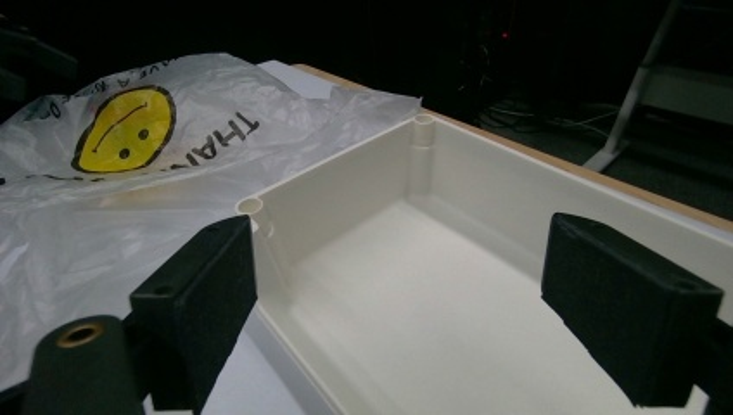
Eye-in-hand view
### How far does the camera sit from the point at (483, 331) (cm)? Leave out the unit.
26.3

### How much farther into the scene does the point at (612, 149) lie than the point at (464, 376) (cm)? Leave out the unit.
128.6

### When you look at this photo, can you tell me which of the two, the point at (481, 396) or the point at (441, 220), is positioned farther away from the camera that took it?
point at (441, 220)

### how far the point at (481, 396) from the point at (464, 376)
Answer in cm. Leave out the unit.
1.5

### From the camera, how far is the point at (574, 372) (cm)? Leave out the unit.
23.9

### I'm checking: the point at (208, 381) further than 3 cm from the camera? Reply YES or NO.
YES

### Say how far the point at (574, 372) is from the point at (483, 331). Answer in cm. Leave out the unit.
6.0

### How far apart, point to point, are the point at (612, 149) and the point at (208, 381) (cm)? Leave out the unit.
180.7

